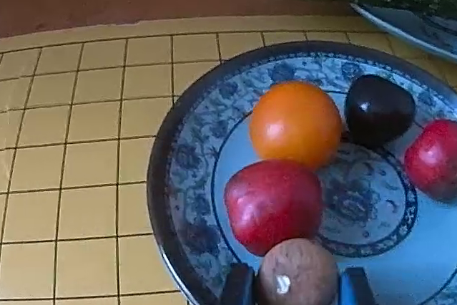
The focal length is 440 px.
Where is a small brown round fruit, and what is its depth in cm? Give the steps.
Pixel: (293, 276)
Edges: (257, 282), (337, 282)
Span in the image = 337 − 257 = 80 px
Actual span ≈ 2.2 cm
Depth = focal length × actual span / span in the image = 440 × 2.2 / 80 = 12.1 cm
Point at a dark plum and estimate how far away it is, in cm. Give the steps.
Pixel: (379, 111)
Edges: (364, 146), (391, 80)
Span in the image = √((391 − 364)² + (146 − 80)²) = 71 px
Actual span ≈ 2.9 cm
Depth = focal length × actual span / span in the image = 440 × 2.9 / 71 = 18.0 cm
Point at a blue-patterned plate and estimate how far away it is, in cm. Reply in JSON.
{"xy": [168, 179], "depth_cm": 15.1}
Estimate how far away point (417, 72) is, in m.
0.202
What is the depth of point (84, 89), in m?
0.186
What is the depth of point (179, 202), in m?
0.150
